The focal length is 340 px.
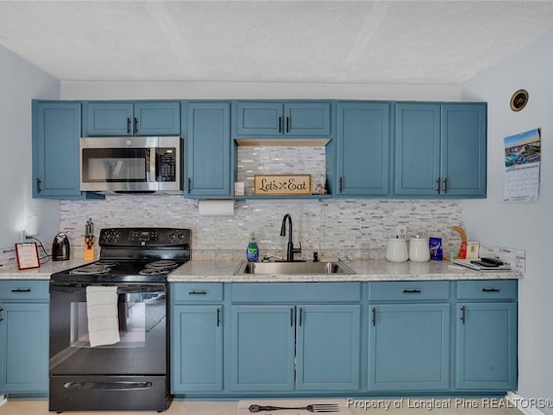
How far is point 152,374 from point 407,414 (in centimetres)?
178

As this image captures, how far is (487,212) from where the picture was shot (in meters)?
2.76

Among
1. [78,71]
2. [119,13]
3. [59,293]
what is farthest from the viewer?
[78,71]

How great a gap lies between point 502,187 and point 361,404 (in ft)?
6.29

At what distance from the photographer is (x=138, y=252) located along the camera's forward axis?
117 inches

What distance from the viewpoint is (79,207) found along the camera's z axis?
9.94 ft

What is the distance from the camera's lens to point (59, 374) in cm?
231

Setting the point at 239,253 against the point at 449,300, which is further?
the point at 239,253

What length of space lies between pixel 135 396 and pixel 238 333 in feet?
2.64

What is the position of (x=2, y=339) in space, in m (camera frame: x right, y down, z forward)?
(-1.91, 0.92, 2.33)

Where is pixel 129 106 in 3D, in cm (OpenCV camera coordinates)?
(-120, -82, 275)

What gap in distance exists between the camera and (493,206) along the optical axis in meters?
2.68

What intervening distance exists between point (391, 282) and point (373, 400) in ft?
2.84

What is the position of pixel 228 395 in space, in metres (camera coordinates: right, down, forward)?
(-0.35, 1.34, 2.41)

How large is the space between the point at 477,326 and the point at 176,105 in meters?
2.84

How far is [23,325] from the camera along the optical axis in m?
2.35

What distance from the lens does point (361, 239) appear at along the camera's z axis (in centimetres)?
308

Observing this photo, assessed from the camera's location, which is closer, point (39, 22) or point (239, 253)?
point (39, 22)

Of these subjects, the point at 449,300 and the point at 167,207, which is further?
the point at 167,207

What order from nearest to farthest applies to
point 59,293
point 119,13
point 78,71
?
point 119,13 → point 59,293 → point 78,71

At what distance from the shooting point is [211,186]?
9.06 ft

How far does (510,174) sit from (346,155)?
3.88ft

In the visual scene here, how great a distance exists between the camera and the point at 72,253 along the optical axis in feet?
9.88
